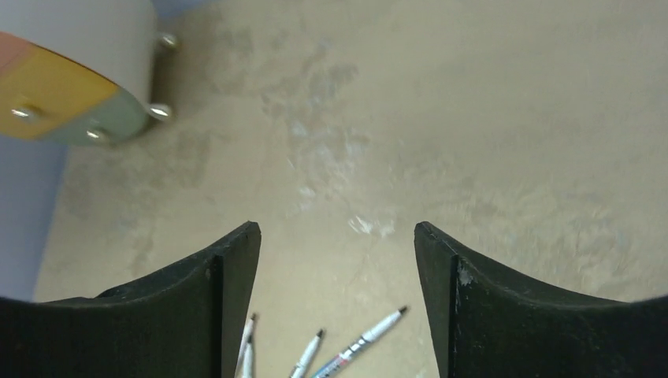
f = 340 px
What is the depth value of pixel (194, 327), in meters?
Roughly 0.084 m from the viewpoint.
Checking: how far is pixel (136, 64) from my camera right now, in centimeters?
Looks like 42.7 cm.
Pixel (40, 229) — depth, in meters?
0.618 m from the camera.
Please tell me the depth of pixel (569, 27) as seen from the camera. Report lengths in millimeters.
I'd estimate 264 mm.
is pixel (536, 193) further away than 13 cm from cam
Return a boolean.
true
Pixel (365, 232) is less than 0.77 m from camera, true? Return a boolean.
true
